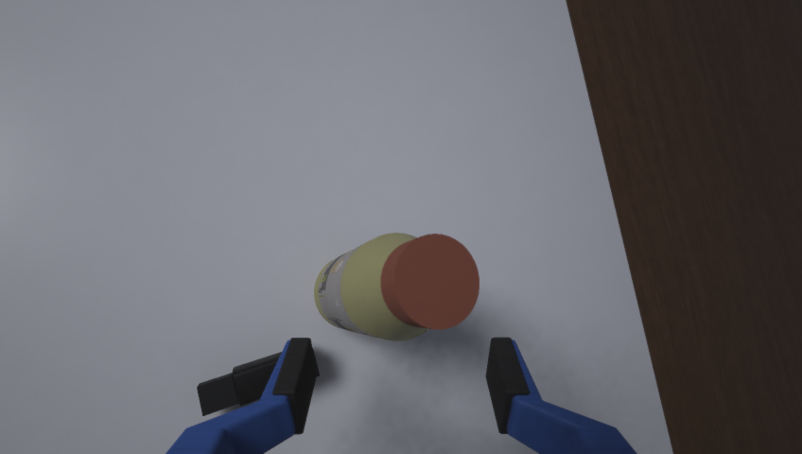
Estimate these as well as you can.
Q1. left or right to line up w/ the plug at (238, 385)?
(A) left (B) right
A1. A

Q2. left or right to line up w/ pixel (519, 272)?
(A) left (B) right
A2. B

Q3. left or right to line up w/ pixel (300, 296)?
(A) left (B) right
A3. A

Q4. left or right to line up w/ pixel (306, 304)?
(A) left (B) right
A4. A

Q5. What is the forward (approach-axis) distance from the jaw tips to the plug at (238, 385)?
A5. 2.1 cm

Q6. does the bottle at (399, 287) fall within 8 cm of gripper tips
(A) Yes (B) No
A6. A

